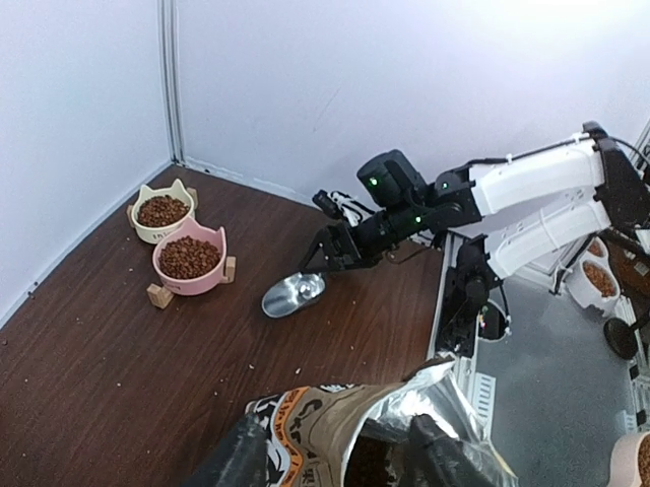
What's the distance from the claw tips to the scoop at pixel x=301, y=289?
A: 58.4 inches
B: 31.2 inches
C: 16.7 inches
C

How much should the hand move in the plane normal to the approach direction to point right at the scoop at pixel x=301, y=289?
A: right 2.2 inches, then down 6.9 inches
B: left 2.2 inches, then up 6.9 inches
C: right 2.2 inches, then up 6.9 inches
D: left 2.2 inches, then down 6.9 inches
D

